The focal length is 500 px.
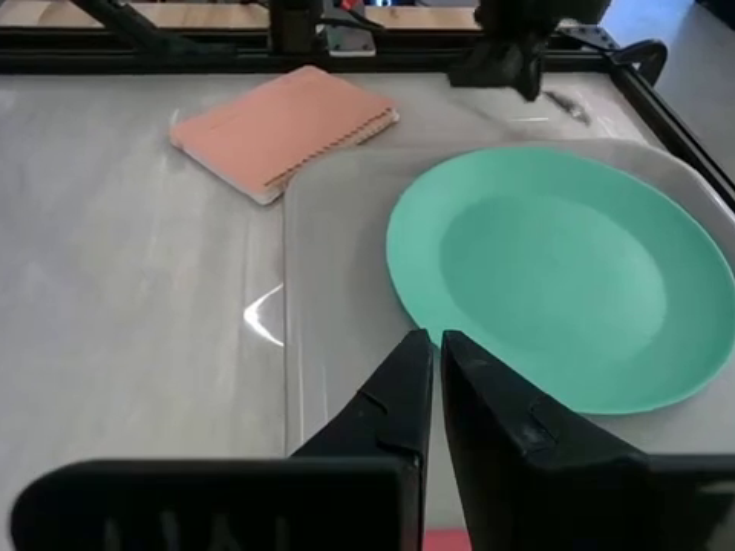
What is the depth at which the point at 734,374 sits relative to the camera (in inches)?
11.77

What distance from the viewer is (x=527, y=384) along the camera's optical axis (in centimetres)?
7.7

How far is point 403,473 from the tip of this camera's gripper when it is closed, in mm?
74

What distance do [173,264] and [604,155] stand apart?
1.220ft

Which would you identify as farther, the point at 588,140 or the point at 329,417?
the point at 588,140

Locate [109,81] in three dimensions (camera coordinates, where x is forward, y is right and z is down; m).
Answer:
(0.527, -0.265, -0.200)

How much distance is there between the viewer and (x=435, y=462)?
10.27 inches

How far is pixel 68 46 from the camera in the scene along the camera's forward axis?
21.43 inches

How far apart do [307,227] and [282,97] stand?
186 millimetres

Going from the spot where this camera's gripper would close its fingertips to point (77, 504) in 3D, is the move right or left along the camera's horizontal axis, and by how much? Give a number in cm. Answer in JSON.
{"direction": "left", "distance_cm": 3.8}

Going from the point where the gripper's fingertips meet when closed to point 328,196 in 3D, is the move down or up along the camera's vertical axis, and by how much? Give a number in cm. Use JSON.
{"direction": "up", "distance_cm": 8.2}

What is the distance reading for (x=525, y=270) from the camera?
356mm

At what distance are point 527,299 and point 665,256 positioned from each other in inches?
4.77

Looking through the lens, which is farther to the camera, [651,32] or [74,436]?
[651,32]

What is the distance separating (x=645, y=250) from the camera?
1.217 feet

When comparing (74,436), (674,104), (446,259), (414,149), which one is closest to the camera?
(74,436)

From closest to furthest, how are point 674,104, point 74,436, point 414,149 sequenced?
point 74,436, point 414,149, point 674,104

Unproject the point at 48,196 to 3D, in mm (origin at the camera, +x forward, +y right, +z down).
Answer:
(409, -252, -63)

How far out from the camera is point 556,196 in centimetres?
41.1

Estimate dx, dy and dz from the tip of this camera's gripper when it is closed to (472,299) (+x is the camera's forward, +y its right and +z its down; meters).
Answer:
(0.230, 0.055, -0.002)

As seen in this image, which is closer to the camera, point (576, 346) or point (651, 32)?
point (576, 346)

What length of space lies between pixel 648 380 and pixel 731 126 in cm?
236.2

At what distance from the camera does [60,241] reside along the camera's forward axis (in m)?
0.377

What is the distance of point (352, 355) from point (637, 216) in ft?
0.848

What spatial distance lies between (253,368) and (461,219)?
0.195 m

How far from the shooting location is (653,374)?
0.292 metres

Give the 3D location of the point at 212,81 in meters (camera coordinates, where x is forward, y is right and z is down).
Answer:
(0.532, -0.162, -0.204)
